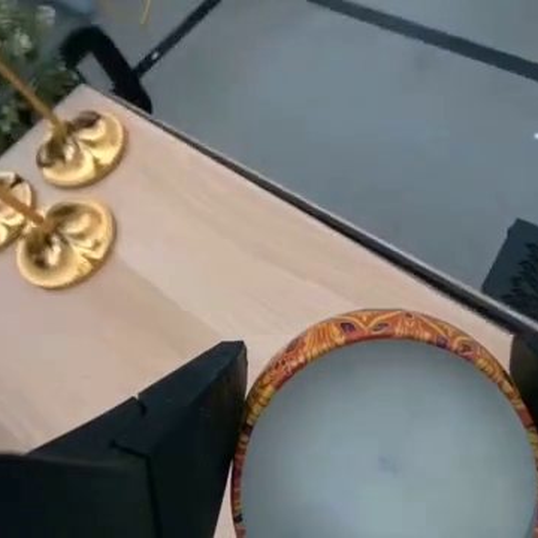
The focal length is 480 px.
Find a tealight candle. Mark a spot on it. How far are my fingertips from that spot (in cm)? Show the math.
Where the fingertips would meet: at (379, 354), depth ~ 10.9 cm
Tealight candle: at (383, 435), depth ~ 9.3 cm
Ahead = object depth - fingertip depth = 9.3 - 10.9 = -1.6 cm
Right of the fingertips ~ -0.1 cm
Down from the fingertips ~ 1.3 cm
Distance = sqrt(ahead**2 + right**2 + down**2) = sqrt((-1.6)**2 + (-0.1)**2 + 1.3**2) = 2.1 cm
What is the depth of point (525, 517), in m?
0.090
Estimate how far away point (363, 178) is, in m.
1.487
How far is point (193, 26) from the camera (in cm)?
192.7
